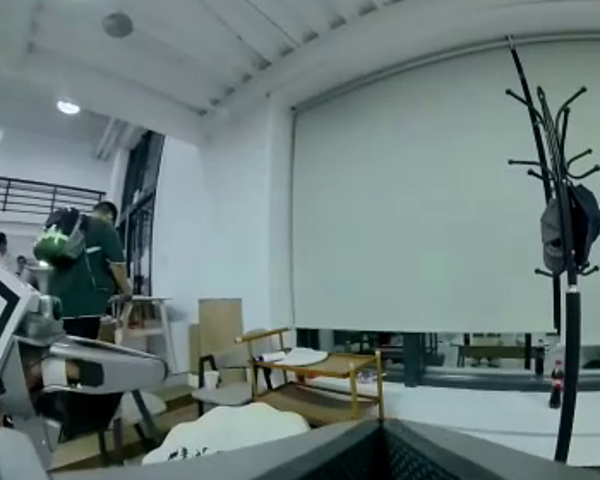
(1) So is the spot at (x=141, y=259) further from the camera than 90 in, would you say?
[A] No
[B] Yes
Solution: B
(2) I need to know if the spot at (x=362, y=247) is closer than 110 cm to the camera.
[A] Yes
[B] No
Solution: B
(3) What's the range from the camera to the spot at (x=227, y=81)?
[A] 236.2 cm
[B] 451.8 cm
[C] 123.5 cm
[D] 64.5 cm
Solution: A
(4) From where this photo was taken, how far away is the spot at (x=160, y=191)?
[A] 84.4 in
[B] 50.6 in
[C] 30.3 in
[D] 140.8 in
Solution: D
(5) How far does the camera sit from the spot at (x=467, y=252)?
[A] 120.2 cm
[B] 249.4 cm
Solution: A
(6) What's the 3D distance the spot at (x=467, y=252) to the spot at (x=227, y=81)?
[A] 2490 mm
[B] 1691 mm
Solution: A
